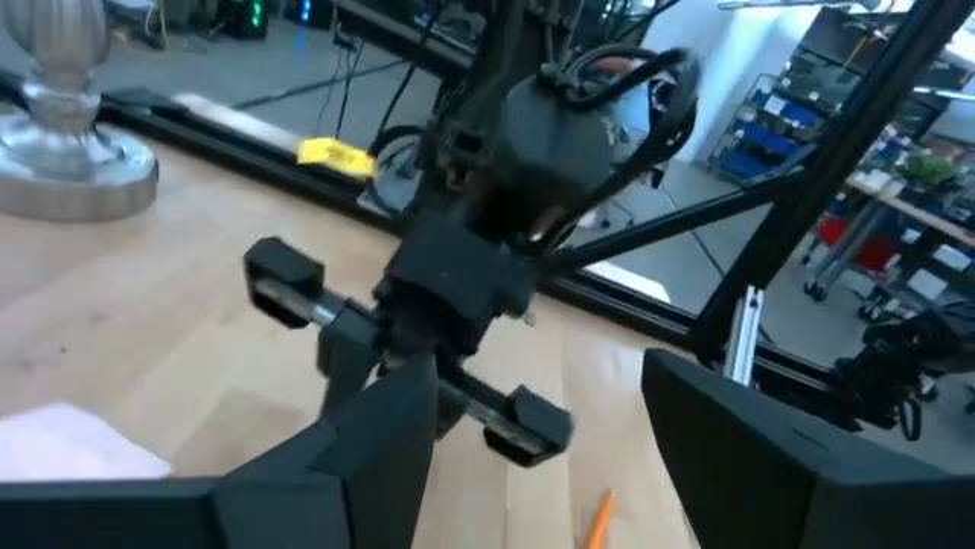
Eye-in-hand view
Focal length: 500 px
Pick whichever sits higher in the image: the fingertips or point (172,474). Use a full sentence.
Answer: In the image, the fingertips appear higher than point (172,474).
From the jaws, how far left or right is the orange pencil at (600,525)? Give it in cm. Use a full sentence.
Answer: I need to move sideways to line up with the orange pencil at (600,525), and the move is 6.1 cm to the right.
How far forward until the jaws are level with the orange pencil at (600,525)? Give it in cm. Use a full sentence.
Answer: Looking down the gripper's axis, the fingertips are behind the orange pencil at (600,525) by 15.1 cm.
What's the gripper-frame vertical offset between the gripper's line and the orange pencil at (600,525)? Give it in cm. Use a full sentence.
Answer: In the eye-in-hand camera, the up/down gap between the gripper's aim and the orange pencil at (600,525) is 20.6 cm down.
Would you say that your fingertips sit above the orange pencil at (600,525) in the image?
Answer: Yes.
